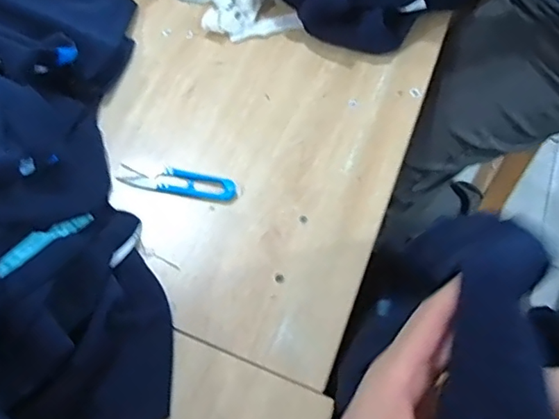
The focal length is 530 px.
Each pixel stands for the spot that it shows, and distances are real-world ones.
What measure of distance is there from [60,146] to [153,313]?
17.3 cm

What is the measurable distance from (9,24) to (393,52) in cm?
42.2

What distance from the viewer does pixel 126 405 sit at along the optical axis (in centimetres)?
43.2

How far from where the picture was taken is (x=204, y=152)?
0.55 metres

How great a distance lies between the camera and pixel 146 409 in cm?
43.7

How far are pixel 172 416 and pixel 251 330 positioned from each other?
0.10m

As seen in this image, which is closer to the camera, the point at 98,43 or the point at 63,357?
the point at 63,357

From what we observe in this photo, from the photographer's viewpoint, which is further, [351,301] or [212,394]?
[351,301]

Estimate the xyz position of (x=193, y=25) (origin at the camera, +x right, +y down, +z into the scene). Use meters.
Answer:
(-0.105, -0.224, 0.630)

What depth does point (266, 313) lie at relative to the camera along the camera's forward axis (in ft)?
1.59

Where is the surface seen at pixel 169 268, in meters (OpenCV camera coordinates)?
(-0.104, 0.056, 0.494)

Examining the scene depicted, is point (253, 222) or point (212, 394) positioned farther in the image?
point (253, 222)

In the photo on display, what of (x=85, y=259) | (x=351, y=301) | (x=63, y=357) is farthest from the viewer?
(x=351, y=301)

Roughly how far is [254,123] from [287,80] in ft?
0.24

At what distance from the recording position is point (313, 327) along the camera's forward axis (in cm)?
48.5

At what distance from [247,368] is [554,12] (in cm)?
54.5

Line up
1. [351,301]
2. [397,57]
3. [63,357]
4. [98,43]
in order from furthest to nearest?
[397,57] → [98,43] → [351,301] → [63,357]

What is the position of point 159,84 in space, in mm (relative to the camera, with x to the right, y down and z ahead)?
(-137, -141, 586)

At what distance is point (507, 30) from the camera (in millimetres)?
668

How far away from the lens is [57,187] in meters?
0.44

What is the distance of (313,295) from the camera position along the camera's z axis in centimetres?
49.8

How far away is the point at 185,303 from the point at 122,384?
8.7 cm

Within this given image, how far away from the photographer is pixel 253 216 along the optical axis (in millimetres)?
525
